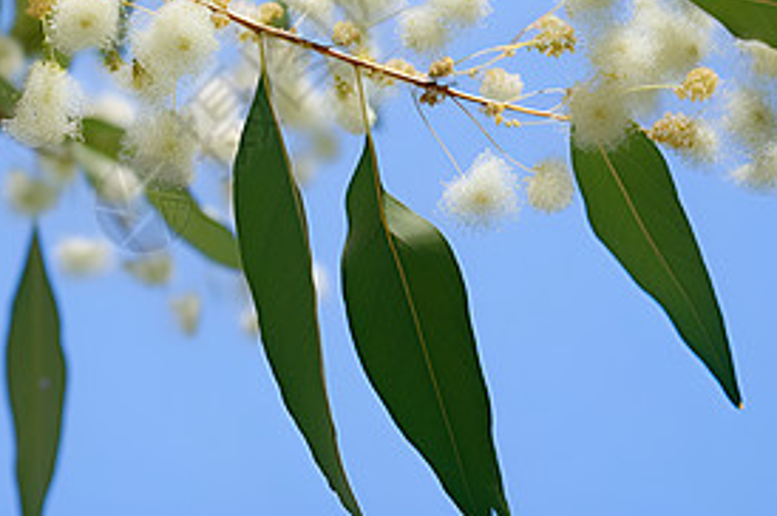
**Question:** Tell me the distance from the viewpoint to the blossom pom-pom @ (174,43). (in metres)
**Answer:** The camera is 0.309 metres from the blossom pom-pom @ (174,43).

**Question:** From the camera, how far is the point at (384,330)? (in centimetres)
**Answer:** Estimated at 33.9 centimetres.

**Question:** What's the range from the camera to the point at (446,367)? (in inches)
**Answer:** The depth is 13.2 inches.

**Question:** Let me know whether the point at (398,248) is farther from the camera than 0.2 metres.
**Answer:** Yes.

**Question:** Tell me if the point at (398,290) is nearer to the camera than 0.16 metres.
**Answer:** No.

